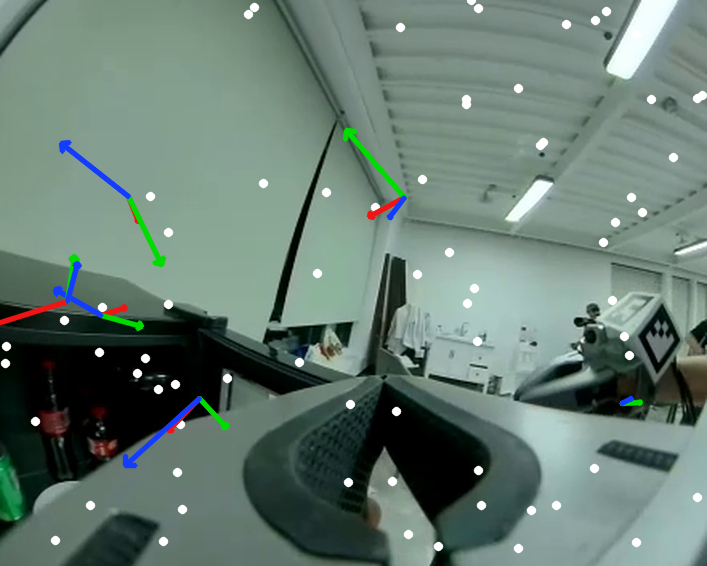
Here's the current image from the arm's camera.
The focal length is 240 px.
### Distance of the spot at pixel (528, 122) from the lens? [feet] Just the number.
5.1

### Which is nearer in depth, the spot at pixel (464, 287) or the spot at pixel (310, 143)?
spot at pixel (310, 143)

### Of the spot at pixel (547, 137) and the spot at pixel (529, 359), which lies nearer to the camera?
spot at pixel (547, 137)

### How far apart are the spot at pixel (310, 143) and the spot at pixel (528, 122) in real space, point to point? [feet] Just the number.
6.3

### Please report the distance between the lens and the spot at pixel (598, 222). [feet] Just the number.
8.6

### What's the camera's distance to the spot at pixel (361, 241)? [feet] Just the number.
9.7

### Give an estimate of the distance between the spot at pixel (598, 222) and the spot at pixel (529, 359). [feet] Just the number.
8.2

